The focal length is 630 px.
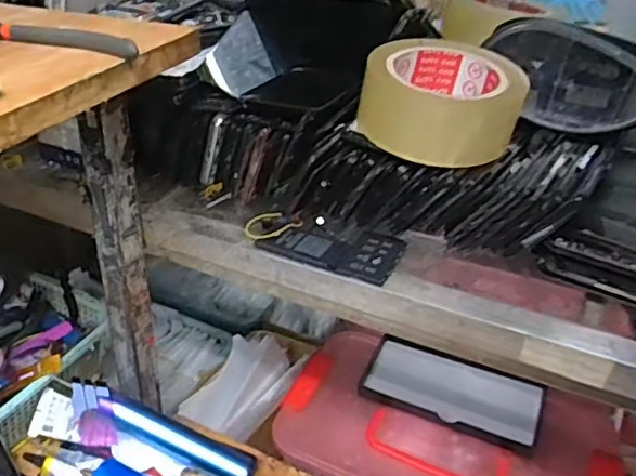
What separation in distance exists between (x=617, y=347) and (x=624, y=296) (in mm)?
38

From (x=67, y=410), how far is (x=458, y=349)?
365 millimetres

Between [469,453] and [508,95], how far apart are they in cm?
35.9

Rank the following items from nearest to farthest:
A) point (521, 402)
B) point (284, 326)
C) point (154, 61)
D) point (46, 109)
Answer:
point (46, 109) → point (154, 61) → point (521, 402) → point (284, 326)

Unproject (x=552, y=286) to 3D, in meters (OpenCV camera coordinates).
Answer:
(0.156, 0.032, 0.466)

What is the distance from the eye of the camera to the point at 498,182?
0.490 meters

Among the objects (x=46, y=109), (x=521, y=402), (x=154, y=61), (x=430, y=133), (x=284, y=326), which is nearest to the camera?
(x=46, y=109)

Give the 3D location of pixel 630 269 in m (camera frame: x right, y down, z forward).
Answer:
(0.197, 0.020, 0.448)

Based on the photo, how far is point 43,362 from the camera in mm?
577

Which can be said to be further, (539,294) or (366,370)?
(366,370)

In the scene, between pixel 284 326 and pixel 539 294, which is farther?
pixel 284 326

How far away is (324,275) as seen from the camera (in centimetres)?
47.7

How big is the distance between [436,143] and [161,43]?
205 mm

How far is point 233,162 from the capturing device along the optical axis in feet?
1.798

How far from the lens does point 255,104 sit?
0.523 metres

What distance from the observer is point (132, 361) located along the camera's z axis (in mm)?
575

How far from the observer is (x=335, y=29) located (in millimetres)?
890

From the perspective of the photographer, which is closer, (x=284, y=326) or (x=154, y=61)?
(x=154, y=61)

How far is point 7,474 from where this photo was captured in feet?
1.748

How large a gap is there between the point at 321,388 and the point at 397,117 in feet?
1.161

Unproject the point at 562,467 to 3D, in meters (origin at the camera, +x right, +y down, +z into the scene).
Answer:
(0.227, 0.218, 0.657)

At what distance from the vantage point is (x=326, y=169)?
0.491m

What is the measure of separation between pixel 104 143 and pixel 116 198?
4.9 centimetres
